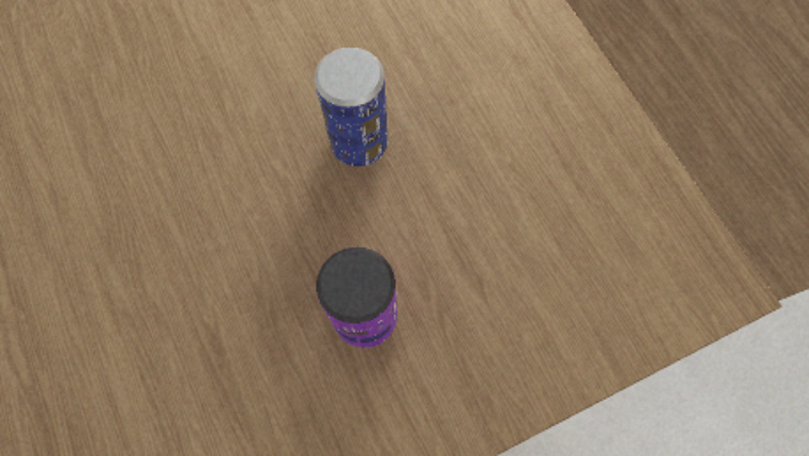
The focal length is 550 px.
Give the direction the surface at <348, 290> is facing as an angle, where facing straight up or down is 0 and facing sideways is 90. ~0°
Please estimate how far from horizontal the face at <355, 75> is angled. ~0°
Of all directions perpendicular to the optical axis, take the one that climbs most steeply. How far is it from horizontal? ~22°
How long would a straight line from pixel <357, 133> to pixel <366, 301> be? ~19.4 cm
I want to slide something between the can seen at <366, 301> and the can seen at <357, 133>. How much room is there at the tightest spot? ~13.8 cm
